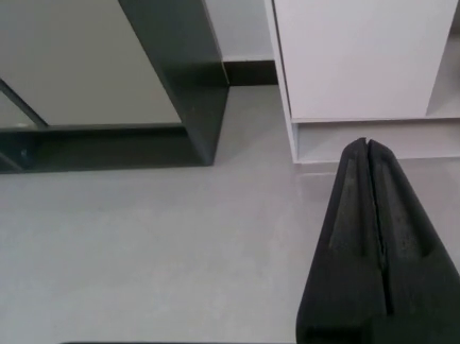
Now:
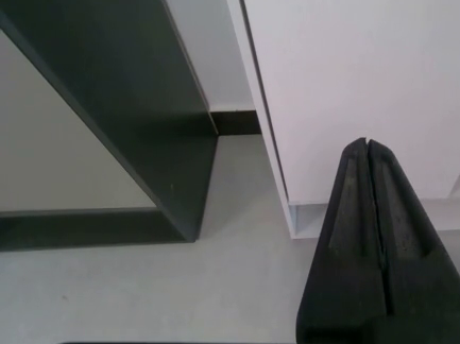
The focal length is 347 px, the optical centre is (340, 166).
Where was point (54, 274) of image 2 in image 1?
[92, 191]
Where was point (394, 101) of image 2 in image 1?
[375, 12]
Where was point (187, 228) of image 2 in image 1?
[205, 154]
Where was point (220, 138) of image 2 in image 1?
[231, 88]
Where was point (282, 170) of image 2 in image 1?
[287, 85]
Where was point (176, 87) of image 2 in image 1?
[198, 30]
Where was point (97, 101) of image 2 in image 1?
[143, 15]
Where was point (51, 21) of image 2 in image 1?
out of view
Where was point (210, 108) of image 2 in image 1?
[223, 58]
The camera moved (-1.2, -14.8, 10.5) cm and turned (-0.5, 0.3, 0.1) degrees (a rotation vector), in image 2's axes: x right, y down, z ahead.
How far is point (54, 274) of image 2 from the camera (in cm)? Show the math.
In image 1: (92, 191)
Lens distortion: small
Corrected for the turn = (92, 191) rotated by (0.5, -0.3, -0.1) degrees = (89, 188)
Shift in y = 188 − 274 = -86 px
Pixels from centre = 188 − 166 = 22 px
Depth = (focal length × move down − pixels from centre × move ahead) ÷ shift = (347 × (-14.8) − 22 × 10.5) ÷ (-86) = (-5135.6 − 231) ÷ (-86) = -5366.6 ÷ (-86) = 62.4 cm
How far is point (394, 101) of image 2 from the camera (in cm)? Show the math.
In image 1: (375, 12)
Lens distortion: small
Corrected for the turn = (375, 12) rotated by (0.5, -0.3, -0.1) degrees = (373, 8)
Shift in y = 8 − 101 = -93 px
Pixels from centre = 8 − 166 = -158 px
Depth = (focal length × move down − pixels from centre × move ahead) ÷ shift = (347 × (-14.8) − (-158) × 10.5) ÷ (-93) = (-5135.6 − (-1659)) ÷ (-93) = -3476.6 ÷ (-93) = 37.4 cm
